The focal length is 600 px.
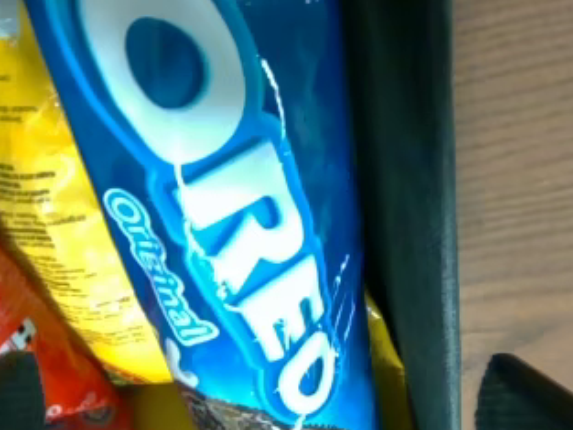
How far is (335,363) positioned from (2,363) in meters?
0.056

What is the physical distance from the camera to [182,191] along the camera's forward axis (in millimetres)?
85

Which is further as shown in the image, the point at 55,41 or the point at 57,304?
the point at 57,304

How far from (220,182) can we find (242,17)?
2.4 centimetres

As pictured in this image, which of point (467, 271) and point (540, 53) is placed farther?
point (467, 271)

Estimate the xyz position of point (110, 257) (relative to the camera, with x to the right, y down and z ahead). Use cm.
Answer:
(-4.1, 1.0, 13.7)

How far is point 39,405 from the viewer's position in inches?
3.83

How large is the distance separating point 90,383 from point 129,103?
0.111m

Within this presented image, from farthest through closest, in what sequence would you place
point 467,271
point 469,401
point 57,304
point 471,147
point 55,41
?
point 469,401 → point 467,271 → point 471,147 → point 57,304 → point 55,41

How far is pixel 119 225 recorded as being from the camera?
0.095 m

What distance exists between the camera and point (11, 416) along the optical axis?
0.085m

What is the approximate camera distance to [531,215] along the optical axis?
197mm

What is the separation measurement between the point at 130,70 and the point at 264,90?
0.058 feet

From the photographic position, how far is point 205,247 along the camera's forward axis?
0.299ft

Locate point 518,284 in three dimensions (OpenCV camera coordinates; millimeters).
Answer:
(81, 24, 213)

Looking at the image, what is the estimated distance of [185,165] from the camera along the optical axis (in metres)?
0.083

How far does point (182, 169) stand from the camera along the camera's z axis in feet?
0.273

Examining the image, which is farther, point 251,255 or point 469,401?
point 469,401

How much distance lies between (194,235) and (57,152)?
47 mm

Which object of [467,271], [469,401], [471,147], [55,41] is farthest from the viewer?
[469,401]

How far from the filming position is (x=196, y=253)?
0.301ft

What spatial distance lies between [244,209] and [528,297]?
6.33 inches

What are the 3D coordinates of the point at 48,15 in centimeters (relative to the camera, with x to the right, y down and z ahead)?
(-3.1, -2.6, 7.4)
